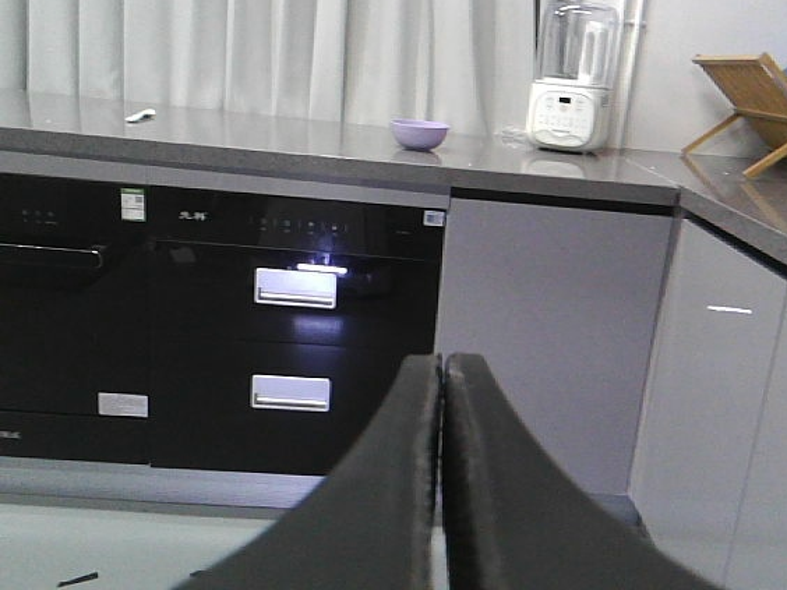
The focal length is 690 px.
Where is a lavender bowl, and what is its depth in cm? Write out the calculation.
Location: (420, 133)
Edges: (393, 133), (444, 138)
Apparent size = √((444 − 393)² + (138 − 133)²) = 51 px
Actual size ≈ 11.4 cm
Distance = focal length × actual size ÷ apparent size = 690 × 11.4 ÷ 51 = 154.2 cm
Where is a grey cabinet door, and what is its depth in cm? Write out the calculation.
Location: (558, 341)
Edges: (440, 327), (648, 357)
Apparent size = √((648 − 440)² + (357 − 327)²) = 210 px
Actual size ≈ 46.2 cm
Distance = focal length × actual size ÷ apparent size = 690 × 46.2 ÷ 210 = 151.8 cm
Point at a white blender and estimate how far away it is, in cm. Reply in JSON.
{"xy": [572, 94], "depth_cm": 170.3}
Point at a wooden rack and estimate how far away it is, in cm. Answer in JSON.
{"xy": [768, 103], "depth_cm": 165.9}
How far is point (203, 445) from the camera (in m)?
1.52
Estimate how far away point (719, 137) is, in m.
2.00
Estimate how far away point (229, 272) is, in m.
1.42
